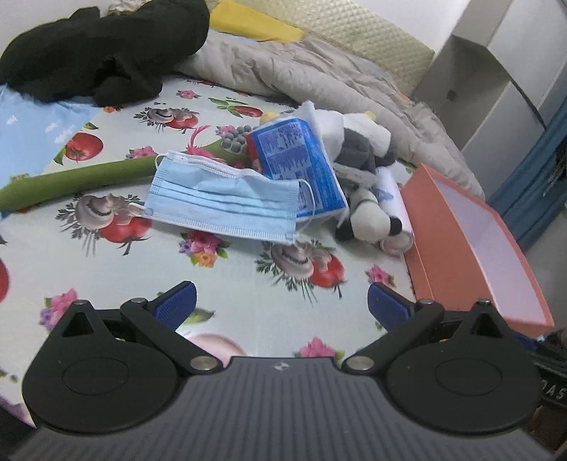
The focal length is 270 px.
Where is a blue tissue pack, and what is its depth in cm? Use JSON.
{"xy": [298, 160], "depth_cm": 35.8}
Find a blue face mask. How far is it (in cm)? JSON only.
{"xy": [223, 202], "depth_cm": 31.1}
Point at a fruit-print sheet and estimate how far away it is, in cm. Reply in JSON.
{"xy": [230, 284], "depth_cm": 28.0}
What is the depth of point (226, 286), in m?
0.28
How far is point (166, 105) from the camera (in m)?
0.47
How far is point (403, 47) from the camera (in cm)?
154.5
